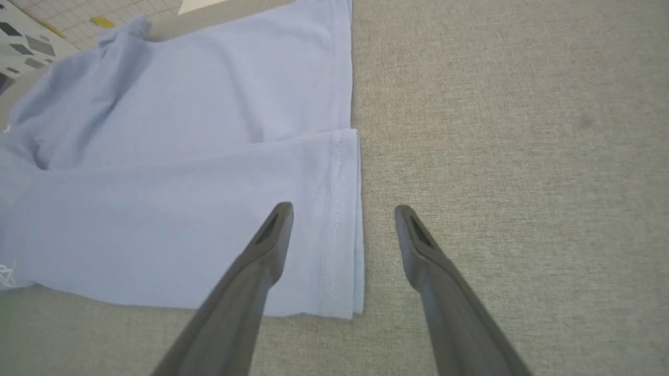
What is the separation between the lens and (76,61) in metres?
0.35

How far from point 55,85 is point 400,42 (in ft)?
1.54

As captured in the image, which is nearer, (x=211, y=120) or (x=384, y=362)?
(x=384, y=362)

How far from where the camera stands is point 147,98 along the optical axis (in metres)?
0.26

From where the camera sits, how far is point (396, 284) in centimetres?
14.8

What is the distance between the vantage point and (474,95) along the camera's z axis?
17.4 centimetres

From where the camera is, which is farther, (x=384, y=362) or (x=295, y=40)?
(x=295, y=40)

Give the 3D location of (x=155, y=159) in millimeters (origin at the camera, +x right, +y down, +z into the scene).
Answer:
(-161, -24, 227)

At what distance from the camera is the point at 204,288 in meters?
0.17

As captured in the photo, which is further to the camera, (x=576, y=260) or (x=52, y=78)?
(x=52, y=78)

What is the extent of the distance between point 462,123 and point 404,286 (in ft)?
0.36

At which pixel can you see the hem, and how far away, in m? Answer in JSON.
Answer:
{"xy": [334, 224], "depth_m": 0.165}

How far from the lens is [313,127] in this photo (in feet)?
0.64

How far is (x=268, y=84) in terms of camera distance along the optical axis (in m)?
0.23

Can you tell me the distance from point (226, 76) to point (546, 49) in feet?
0.86

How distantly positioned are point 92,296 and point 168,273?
77 mm

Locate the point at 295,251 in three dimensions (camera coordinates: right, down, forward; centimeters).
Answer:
(-2.6, 4.2, 16.6)

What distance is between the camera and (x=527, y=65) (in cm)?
17.3
